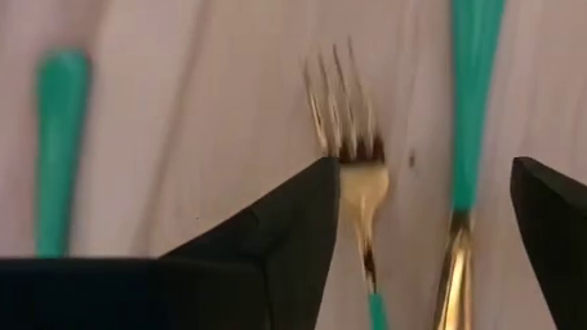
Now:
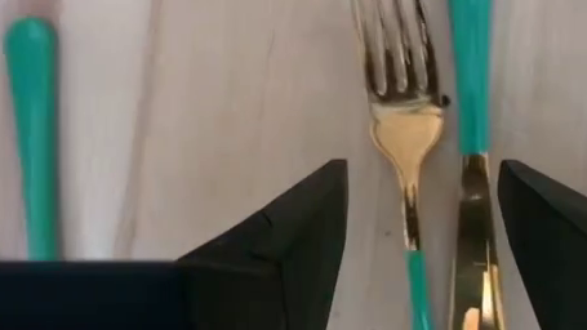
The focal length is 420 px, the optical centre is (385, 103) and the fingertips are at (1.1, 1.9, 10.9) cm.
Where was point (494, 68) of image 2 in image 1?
[489, 138]
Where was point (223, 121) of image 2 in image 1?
[246, 161]
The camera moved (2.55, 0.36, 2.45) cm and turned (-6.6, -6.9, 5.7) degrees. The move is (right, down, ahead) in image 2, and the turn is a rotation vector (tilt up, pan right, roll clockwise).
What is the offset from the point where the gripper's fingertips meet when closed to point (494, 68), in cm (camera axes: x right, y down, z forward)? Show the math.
Same point in image 1: (489, 138)
Lens distortion: small
Corrected for the turn = (489, 138) rotated by (6.6, 6.9, -5.7) degrees = (545, 76)
Shift in x = 545 - 494 = 51 px
Pixels from centre = 545 - 385 = 160 px
Depth = (focal length · move right - pixels from centre · move ahead) / shift = (420 · 2.55 - 160 · 2.45) / 51 = (1071 - 392) / 51 = 679 / 51 = 13.3 cm
Right of the camera = (x - centre x) · depth / focal length = (494 - 385) · 13.3 / 420 = 3.5 cm
Down from the camera = (y - centre y) · depth / focal length = (68 - 103) · 13.3 / 420 = -1.1 cm
Offset = (right, down, depth) - fingertips = (3.5, -1.1, 13.3) - (1.1, 1.9, 10.9) = (2.4, -3.0, 2.4) cm
Between the fingers? no
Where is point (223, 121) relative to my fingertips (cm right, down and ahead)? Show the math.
Same point in image 1: (246, 161)
Lens distortion: small
Corrected for the turn = (246, 161) rotated by (6.6, 6.9, -5.7) degrees = (305, 122)
Shift in x = 305 - 223 = 82 px
Pixels from centre = 305 - 385 = -80 px
Depth = (focal length · move right - pixels from centre · move ahead) / shift = (420 · 2.55 - (-80) · 2.45) / 82 = (1071 - (-196)) / 82 = 1267 / 82 = 15.5 cm
Right of the camera = (x - centre x) · depth / focal length = (223 - 385) · 15.5 / 420 = -6.0 cm
Down from the camera = (y - centre y) · depth / focal length = (121 - 103) · 15.5 / 420 = 0.7 cm
Offset = (right, down, depth) - fingertips = (-6.0, 0.7, 15.5) - (1.1, 1.9, 10.9) = (-7.1, -1.2, 4.6) cm
Between the fingers? no
